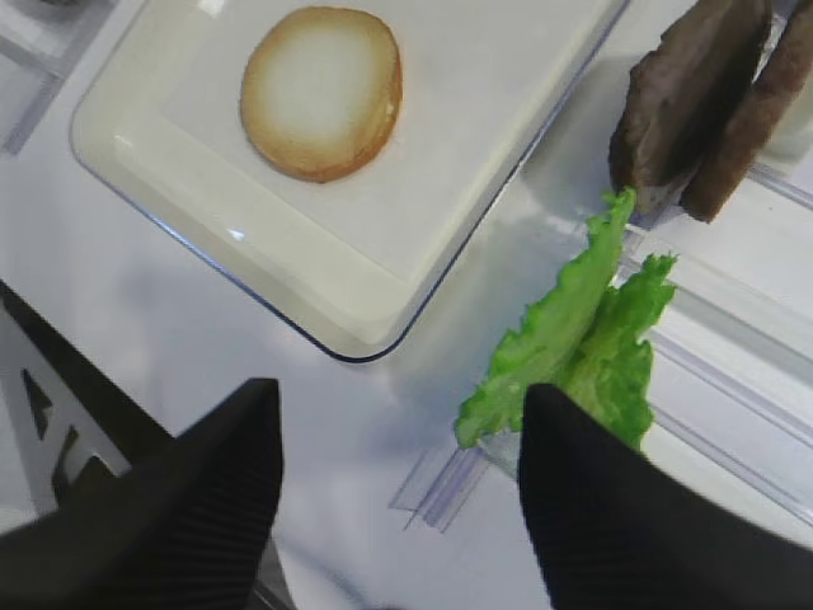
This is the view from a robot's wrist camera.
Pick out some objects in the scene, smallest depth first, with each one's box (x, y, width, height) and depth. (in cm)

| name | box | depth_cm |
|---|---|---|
| green lettuce leaf | [455, 189, 180, 258] | 20.2 |
| brown meat patty | [610, 0, 162, 212] | 21.9 |
| green lettuce leaf | [554, 255, 122, 194] | 22.0 |
| clear plastic holder | [391, 3, 422, 527] | 27.9 |
| white tray | [72, 0, 553, 360] | 33.6 |
| bread bun | [240, 6, 161, 177] | 33.7 |
| clear plastic holder | [0, 0, 114, 154] | 43.0 |

